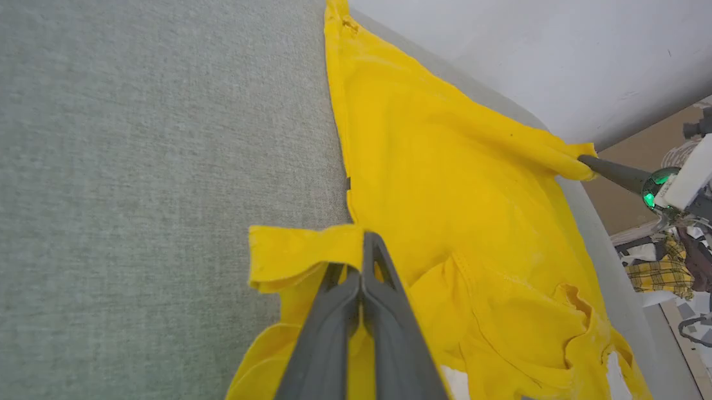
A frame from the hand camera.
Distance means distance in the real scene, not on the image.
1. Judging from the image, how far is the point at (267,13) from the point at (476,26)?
45.7 cm or so.
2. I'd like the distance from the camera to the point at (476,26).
Roughly 53.9 cm from the viewpoint.
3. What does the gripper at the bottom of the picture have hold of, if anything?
a piece of yellow fabric
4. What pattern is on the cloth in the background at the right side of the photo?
It has a checked pattern of dark lines on yellow.
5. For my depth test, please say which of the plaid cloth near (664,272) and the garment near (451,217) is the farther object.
I'd go with the plaid cloth.
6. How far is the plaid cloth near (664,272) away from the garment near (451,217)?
They're about 113.5 cm apart.
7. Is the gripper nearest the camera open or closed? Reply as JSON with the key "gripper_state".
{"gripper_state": "closed"}
